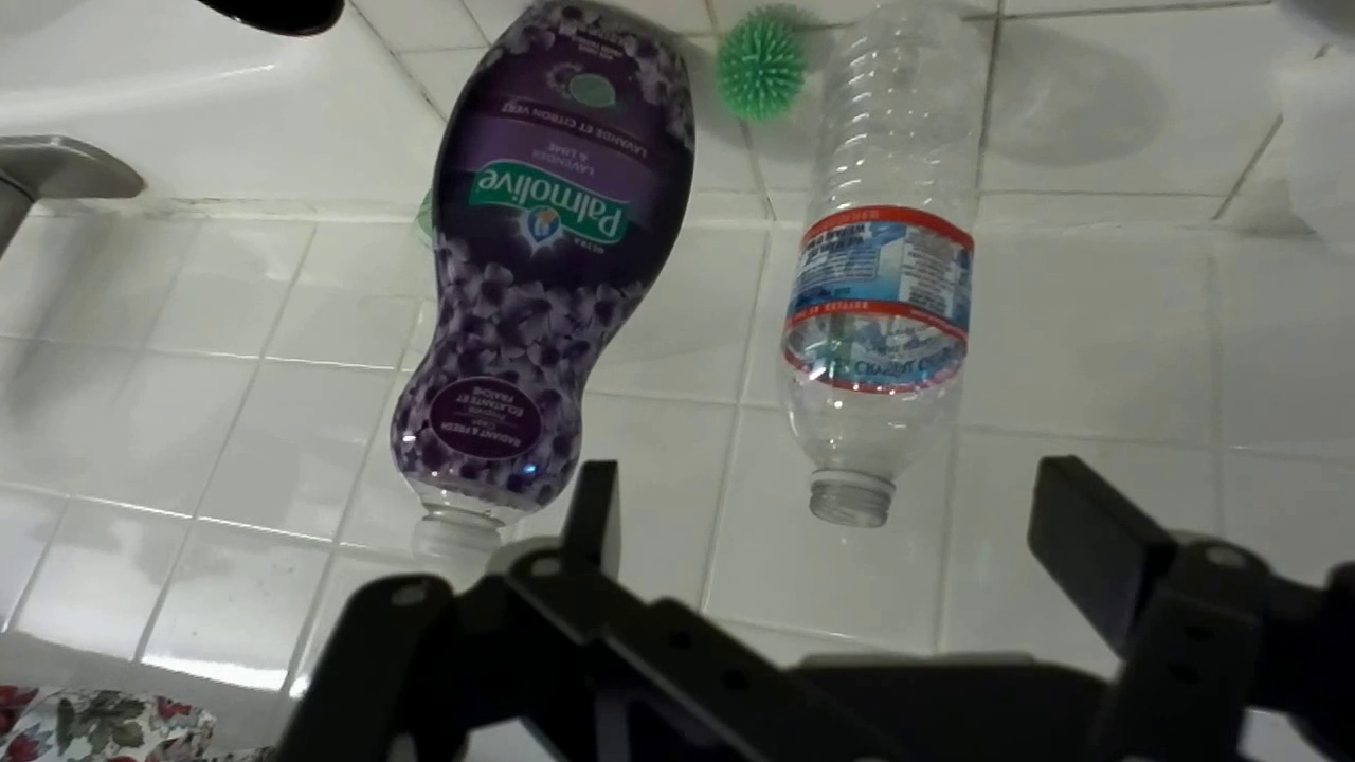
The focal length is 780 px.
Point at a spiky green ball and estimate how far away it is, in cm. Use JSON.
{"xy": [760, 67], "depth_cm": 30.8}
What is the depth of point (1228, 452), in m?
0.340
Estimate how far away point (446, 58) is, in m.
0.377
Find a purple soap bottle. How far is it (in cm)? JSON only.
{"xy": [540, 245], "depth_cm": 29.2}
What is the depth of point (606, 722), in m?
0.097
